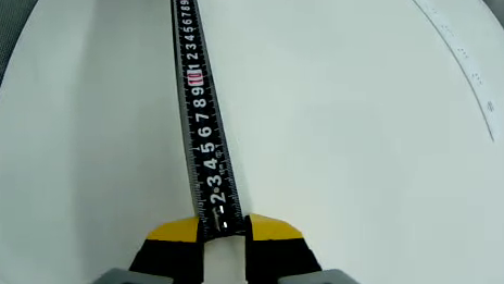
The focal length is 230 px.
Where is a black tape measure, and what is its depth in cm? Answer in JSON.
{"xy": [213, 185], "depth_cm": 11.9}
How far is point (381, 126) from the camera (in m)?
0.15
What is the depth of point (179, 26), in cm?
17.9
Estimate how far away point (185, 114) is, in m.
0.14
